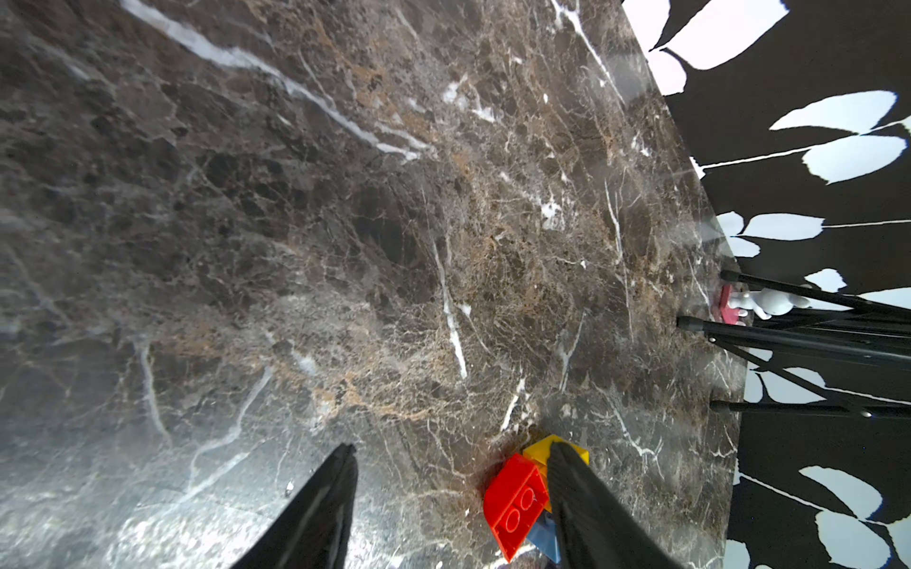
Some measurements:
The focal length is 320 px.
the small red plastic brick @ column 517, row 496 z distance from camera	21 cm.
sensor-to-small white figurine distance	48 cm.
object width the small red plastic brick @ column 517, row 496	4 cm.
